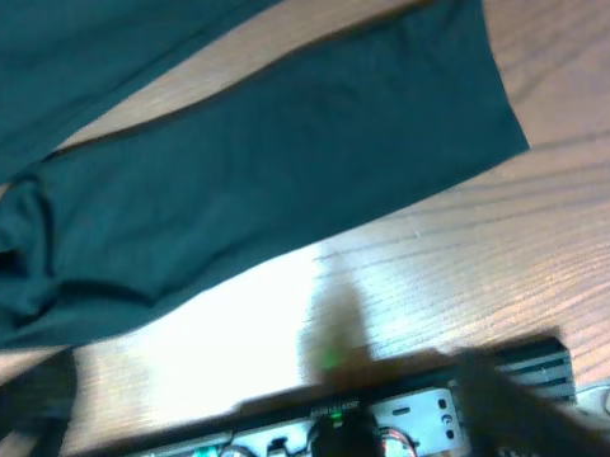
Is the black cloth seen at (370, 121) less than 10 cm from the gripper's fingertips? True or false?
False.
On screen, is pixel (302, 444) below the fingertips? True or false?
True.
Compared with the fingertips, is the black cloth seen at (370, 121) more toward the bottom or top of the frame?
Top.
